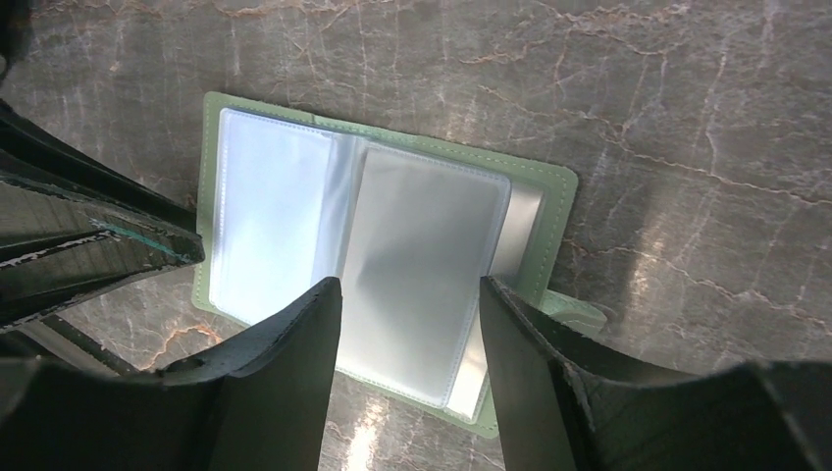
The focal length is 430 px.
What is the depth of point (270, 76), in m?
0.18
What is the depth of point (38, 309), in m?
0.16
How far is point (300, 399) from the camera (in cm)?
9.6
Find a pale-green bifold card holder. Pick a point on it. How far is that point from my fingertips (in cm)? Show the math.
Where the fingertips would meet: at (410, 286), depth ≈ 14.9 cm
Pale-green bifold card holder: at (402, 213), depth ≈ 16.2 cm
Ahead = object depth - fingertip depth = 16.2 - 14.9 = 1.3 cm
Right of the fingertips ≈ -0.3 cm
Down from the fingertips ≈ -2.6 cm
Total distance = √(ahead² + right² + down²) = √(1.3² + (-0.3)² + (-2.6)²) = 2.9 cm
